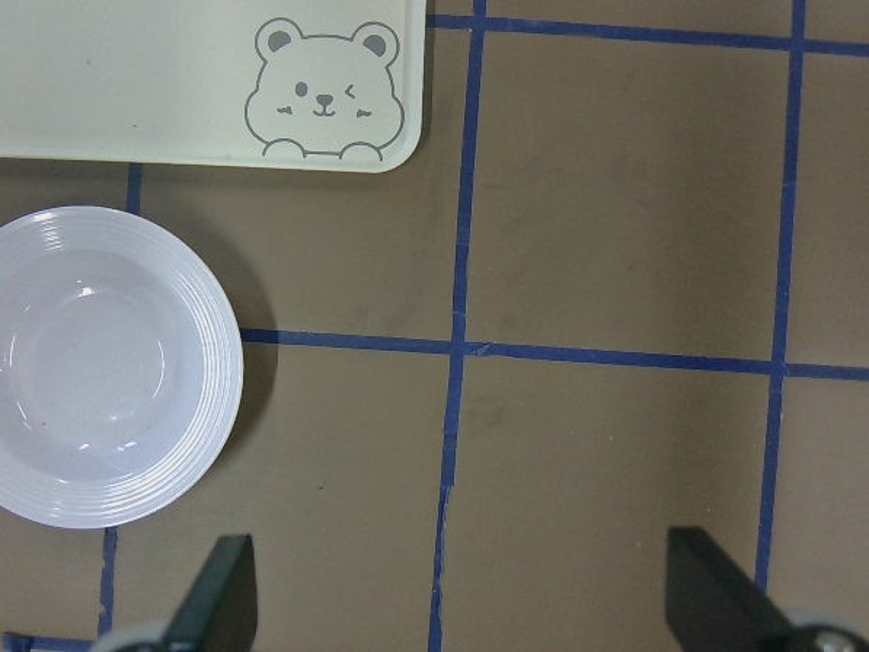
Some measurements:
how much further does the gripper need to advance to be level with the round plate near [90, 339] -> Roughly 33.7cm.
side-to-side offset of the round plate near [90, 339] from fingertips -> 24.5cm left.
